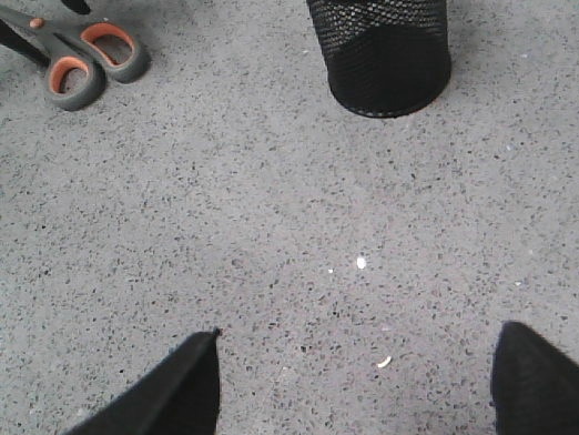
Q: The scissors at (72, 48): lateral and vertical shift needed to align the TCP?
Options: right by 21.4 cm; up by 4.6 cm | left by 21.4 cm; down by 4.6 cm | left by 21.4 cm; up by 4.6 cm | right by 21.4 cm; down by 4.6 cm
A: left by 21.4 cm; up by 4.6 cm
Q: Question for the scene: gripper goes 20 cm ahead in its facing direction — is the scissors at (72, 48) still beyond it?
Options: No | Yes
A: Yes
